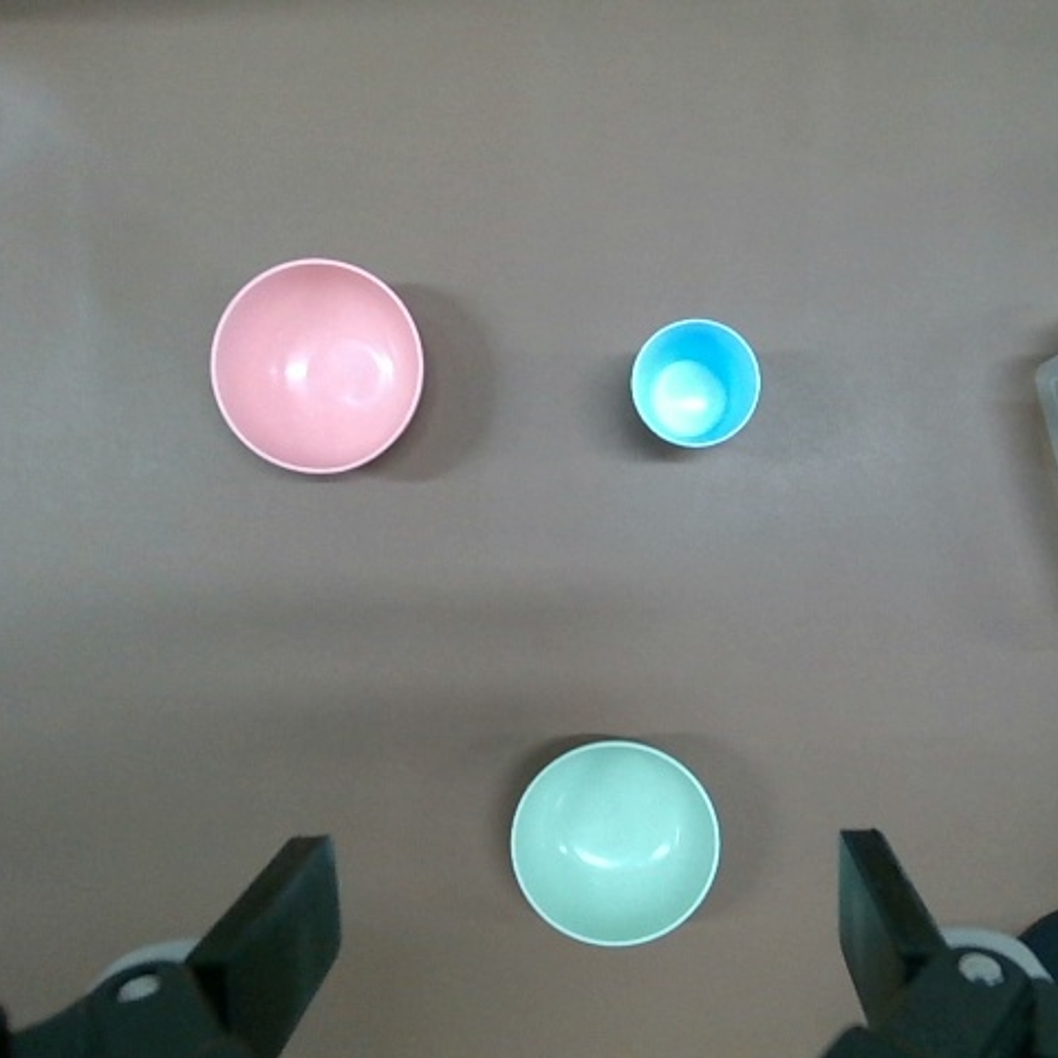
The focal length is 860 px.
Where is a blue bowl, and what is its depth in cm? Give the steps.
Pixel: (693, 373)
Edges: (633, 383), (759, 383)
Span in the image = 759 - 633 = 126 px
True span ≈ 8.2 cm
Distance = focal length × true span / span in the image = 860 × 8.2 / 126 = 56.0 cm
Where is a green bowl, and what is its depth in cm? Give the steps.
Pixel: (613, 843)
Edges: (512, 843), (719, 843)
Span in the image = 719 - 512 = 207 px
True span ≈ 14.0 cm
Distance = focal length × true span / span in the image = 860 × 14.0 / 207 = 58.2 cm
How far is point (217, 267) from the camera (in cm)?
58.8
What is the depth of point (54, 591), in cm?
59.6
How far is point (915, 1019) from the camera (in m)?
0.094
